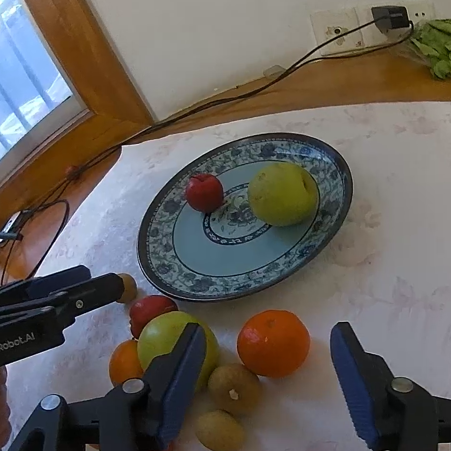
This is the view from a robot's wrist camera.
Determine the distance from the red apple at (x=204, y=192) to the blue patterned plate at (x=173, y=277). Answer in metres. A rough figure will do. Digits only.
0.07
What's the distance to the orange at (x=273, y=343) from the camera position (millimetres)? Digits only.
133
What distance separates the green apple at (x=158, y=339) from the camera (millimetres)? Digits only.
136
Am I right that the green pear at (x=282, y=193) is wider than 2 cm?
Yes.
